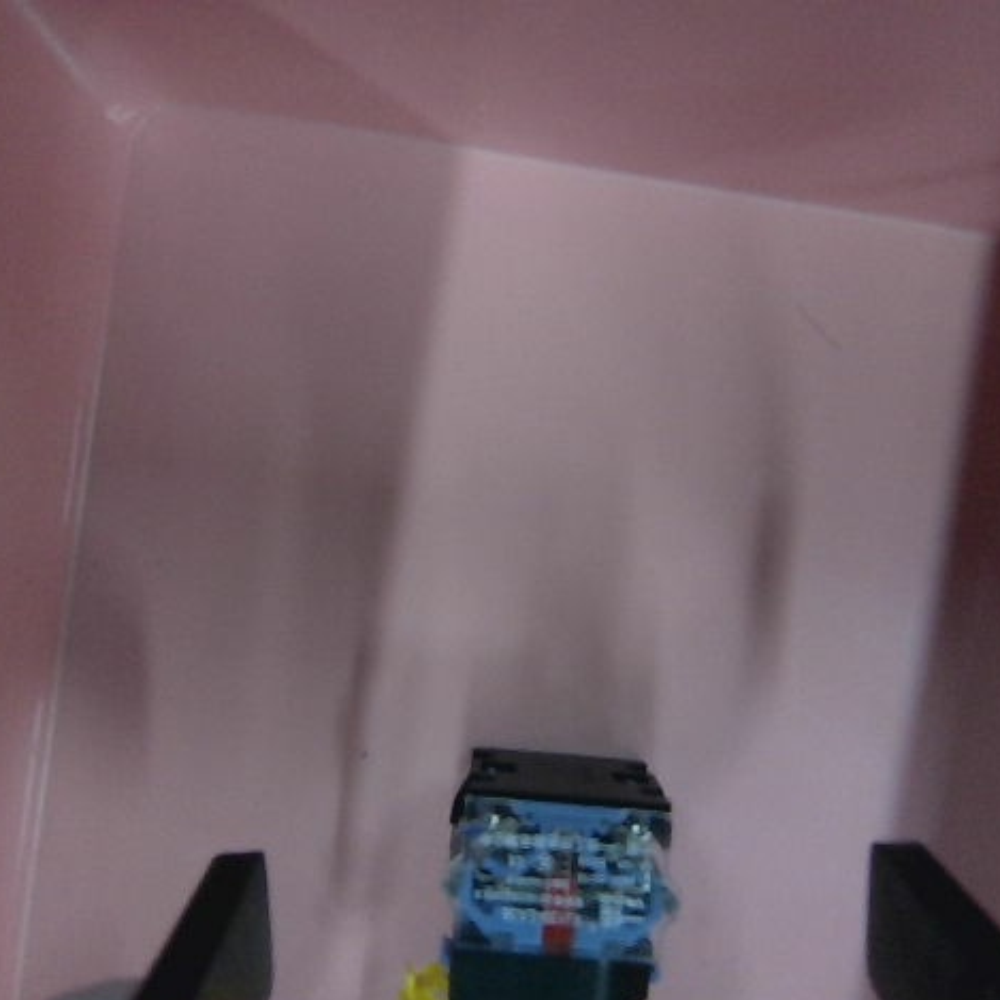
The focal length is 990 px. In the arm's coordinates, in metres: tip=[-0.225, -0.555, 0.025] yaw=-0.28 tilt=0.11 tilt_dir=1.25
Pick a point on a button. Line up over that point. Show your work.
Button: pixel (559, 883)
Spot straight below the gripper: (562, 871)
Offset right in the image ≈ -0.001 m
Offset up in the image ≈ 0.001 m
Image right, in the arm's axes = (cos(yaw), sin(yaw)) = (cos(-0.28), sin(-0.28)) = (0.961, -0.276)
Image up, in the arm's axes = (-sin(yaw), cos(yaw)) = (0.276, 0.961)
Move = offset right × image right + offset up × image up = -0.001 × (0.961, -0.276) + 0.001 × (0.276, 0.961) = (-0.001, 0.001) m
New position = tip + move = (-0.225, -0.555) + (-0.001, 0.001) = (-0.226, -0.554) m
Length of the move = √((-0.001)² + 0.001²) = 0.001 m
Lined up already (within 0.02 m)? 0.001 < 0.02, so yes
